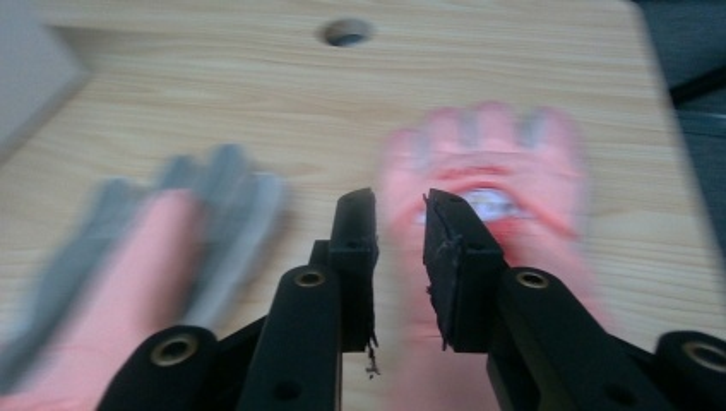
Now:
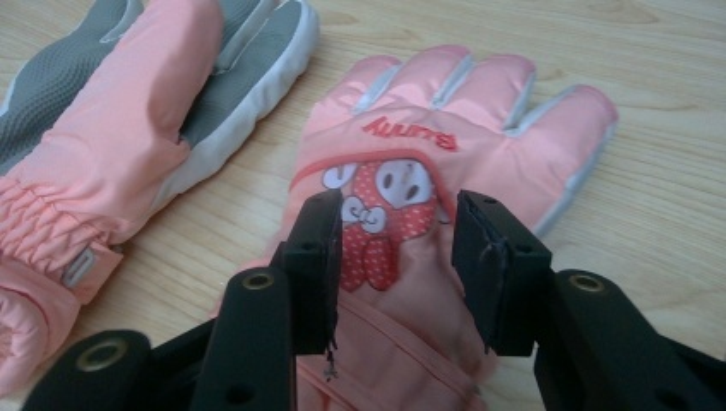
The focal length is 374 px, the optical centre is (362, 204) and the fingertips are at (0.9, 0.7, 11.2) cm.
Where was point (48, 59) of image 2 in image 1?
[60, 266]
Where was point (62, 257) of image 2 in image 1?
out of view
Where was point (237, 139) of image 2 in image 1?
[230, 307]
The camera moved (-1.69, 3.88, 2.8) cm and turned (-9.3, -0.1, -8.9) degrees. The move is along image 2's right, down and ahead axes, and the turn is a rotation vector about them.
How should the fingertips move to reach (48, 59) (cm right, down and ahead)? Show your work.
Same point in image 1: (60, 266)
Lens distortion: small
With the camera's turn undone = (60, 266) rotated by (9.3, 0.1, 8.9) degrees = (61, 158)
Shift in y = 158 - 59 = 99 px
Pixels from centre = 158 - 204 = -46 px
Depth = (focal length × move down - pixels from centre × move ahead) / shift = (374 × 3.88 - (-46) × 2.8) / 99 = (1451.12 - (-128.8)) / 99 = 1579.92 / 99 = 16.0 cm
Right of the camera ≈ -13.6 cm
Down from the camera ≈ -6.3 cm
From the fingertips = (right, down, depth) - fingertips = (-13.6, -6.3, 16.0) - (0.9, 0.7, 11.2) = (-14.5, -7.0, 4.8) cm
Would the fingertips close on that exact spot? no
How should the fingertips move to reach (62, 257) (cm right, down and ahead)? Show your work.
Same point in image 1: out of view, so can't triangulate
Estimated depth ≈ 12.1 cm
Right of the camera = (x - centre x) × depth / focal length = (62 - 362) × 12.1 / 374 = -9.7 cm
Down from the camera = (y - centre y) × depth / focal length = (257 - 204) × 12.1 / 374 = 1.7 cm
From the fingertips = (right, down, depth) - fingertips = (-9.7, 1.7, 12.1) - (0.9, 0.7, 11.2) = (-10.6, 1.0, 0.9) cm
Would the fingertips close on that exact spot? no
